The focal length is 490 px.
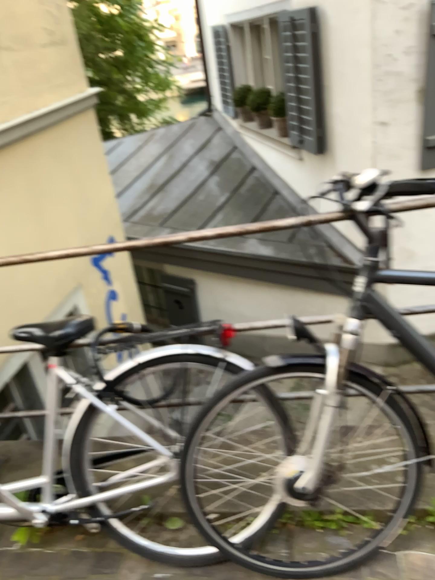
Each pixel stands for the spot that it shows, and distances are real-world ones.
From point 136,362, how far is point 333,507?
82cm

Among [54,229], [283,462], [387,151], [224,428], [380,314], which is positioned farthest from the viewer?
[387,151]

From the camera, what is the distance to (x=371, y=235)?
119cm

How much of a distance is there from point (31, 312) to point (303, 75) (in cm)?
312

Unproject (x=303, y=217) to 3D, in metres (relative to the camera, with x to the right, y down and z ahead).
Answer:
(0.23, -0.19, 1.30)

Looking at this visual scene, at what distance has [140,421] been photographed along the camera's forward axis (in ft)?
5.28

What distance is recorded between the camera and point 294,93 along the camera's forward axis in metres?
4.56

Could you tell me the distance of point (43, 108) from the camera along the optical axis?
10.2ft

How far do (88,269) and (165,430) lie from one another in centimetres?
228

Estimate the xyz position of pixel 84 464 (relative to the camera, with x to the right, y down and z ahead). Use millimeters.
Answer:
(-424, 555, 1541)

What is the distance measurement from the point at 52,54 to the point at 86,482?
9.34ft

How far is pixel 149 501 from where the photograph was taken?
5.58ft

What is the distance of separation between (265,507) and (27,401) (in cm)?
193

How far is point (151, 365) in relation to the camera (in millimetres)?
1484

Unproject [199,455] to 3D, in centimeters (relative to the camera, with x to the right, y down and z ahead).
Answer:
(-7, 61, 178)

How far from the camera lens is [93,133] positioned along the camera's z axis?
3.80 m

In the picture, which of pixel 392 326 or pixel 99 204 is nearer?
pixel 392 326

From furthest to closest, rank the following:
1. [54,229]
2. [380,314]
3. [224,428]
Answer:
[54,229] > [224,428] > [380,314]

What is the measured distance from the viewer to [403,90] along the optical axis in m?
3.65

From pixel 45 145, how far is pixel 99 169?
760 millimetres

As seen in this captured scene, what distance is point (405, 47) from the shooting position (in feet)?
11.6

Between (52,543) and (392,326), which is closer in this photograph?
(392,326)

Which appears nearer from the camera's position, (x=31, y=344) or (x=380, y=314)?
(x=380, y=314)
